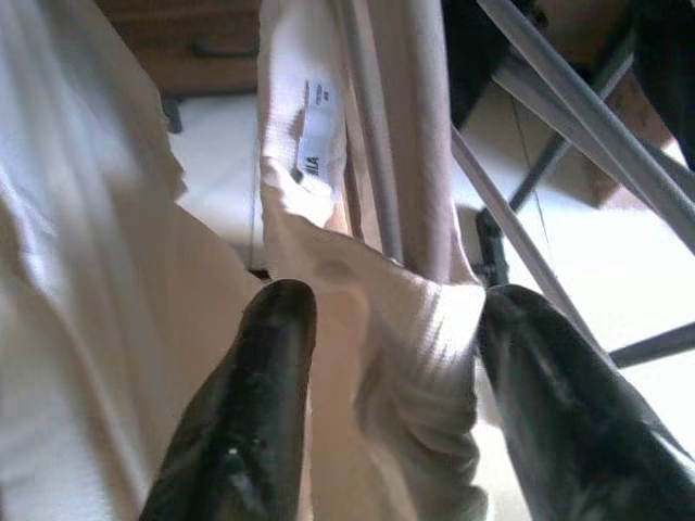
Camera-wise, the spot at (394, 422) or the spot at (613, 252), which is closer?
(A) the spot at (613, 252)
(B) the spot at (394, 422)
(B)
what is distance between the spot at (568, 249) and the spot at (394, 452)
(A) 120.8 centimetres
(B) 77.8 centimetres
(B)
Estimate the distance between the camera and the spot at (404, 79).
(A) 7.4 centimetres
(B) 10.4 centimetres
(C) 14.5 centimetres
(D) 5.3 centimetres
(A)
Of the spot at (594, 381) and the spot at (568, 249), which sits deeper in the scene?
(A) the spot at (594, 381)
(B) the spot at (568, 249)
(B)
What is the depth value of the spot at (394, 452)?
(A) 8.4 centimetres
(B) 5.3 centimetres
(A)
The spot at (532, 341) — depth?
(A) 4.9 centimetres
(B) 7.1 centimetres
(B)
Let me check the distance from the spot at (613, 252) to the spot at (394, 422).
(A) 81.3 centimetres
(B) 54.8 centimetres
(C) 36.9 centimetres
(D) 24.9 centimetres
(A)
